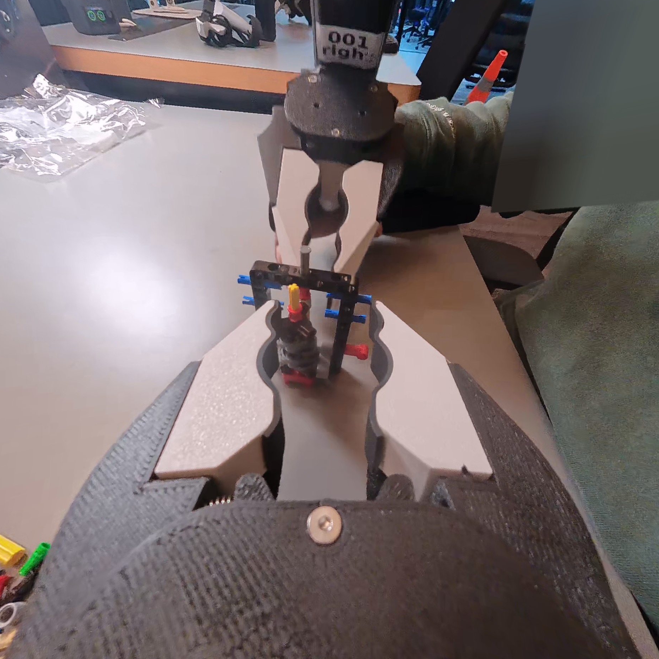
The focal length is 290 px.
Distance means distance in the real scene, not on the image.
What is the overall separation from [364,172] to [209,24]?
2.195ft

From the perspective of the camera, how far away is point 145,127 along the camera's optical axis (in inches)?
18.07

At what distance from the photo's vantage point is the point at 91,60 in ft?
1.617

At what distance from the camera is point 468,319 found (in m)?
0.257

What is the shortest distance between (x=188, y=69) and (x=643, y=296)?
695mm

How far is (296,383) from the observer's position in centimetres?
20.1

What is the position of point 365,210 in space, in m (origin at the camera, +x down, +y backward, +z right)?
(-0.075, -0.182, 0.023)

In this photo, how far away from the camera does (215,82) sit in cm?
51.1

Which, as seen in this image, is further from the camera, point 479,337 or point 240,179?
point 240,179

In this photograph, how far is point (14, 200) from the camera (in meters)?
0.308

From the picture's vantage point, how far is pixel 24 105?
0.399m

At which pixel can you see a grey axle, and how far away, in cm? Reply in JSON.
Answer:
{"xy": [305, 260], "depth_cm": 14.3}

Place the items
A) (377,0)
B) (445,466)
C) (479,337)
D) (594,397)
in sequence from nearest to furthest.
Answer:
(445,466) → (377,0) → (594,397) → (479,337)

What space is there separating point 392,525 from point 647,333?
187mm

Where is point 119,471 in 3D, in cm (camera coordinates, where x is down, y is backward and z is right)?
(3.1, -6.1, -4.6)

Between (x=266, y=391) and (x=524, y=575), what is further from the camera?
(x=266, y=391)

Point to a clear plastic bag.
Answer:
[52, 129]

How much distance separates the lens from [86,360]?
19.9 centimetres

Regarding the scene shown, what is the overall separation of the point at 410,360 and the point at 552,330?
167 mm
